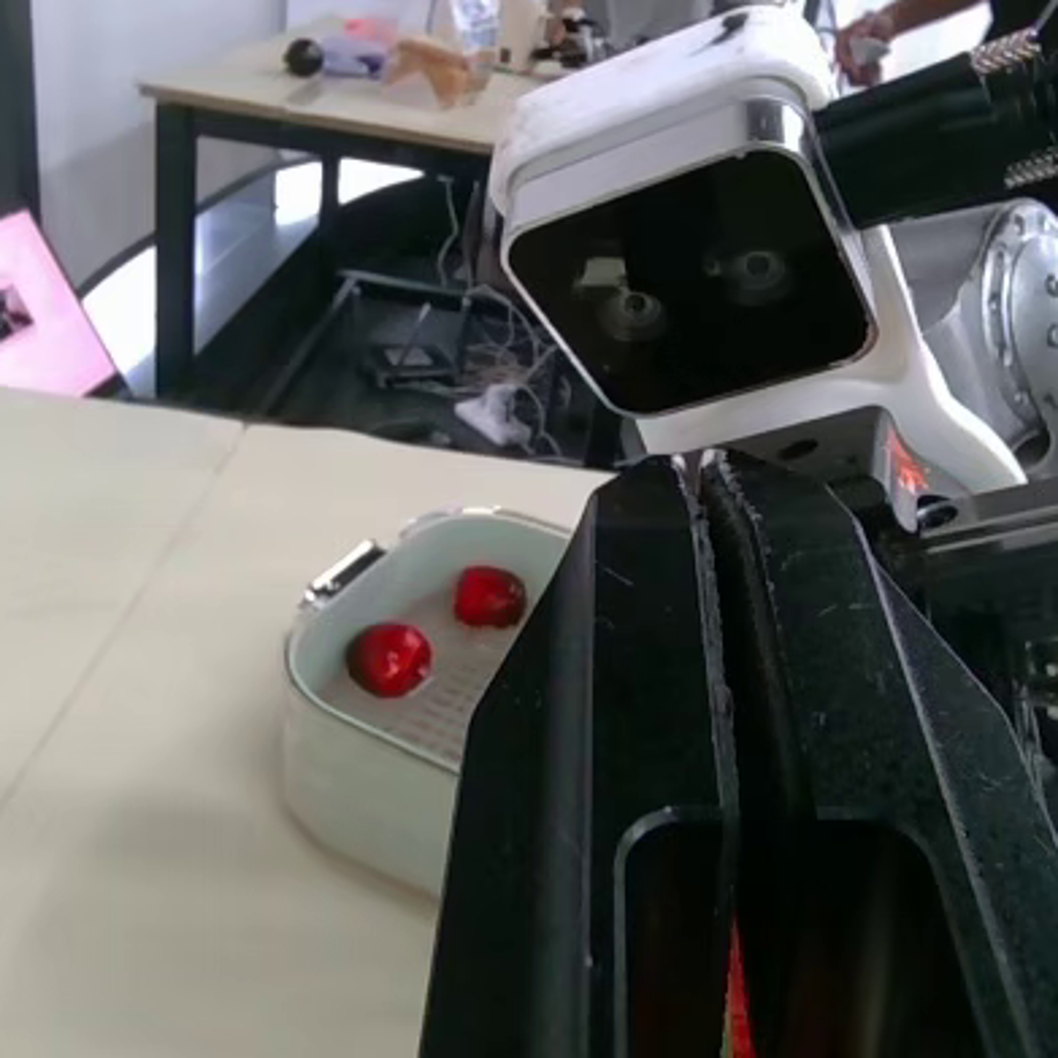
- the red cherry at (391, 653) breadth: 3cm.
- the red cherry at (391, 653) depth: 40cm.
